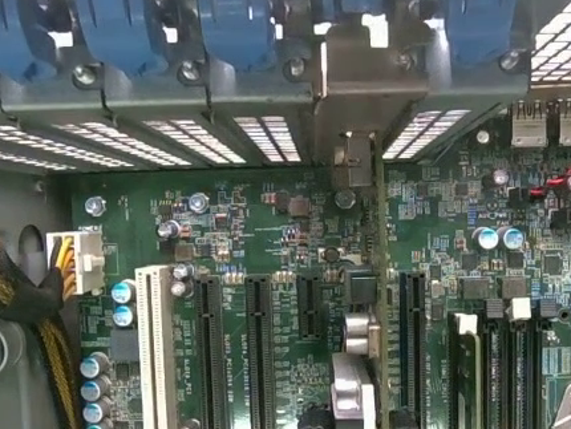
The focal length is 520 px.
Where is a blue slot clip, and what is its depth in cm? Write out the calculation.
Pixel: (230, 19)
Edges: (202, 27), (270, 18)
Apparent span = sqrt((270 - 202)**2 + (27 - 18)**2) = 69 px
Physical span ~ 1.1 cm
Depth = focal length * physical span / apparent span = 520 * 1.1 / 69 = 8.3 cm
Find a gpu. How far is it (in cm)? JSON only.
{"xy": [355, 425], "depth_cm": 13.1}
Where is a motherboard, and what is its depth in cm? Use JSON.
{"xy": [542, 266], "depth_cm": 20.9}
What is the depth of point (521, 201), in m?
0.207
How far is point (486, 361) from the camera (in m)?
0.210
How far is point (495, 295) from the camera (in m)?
0.210
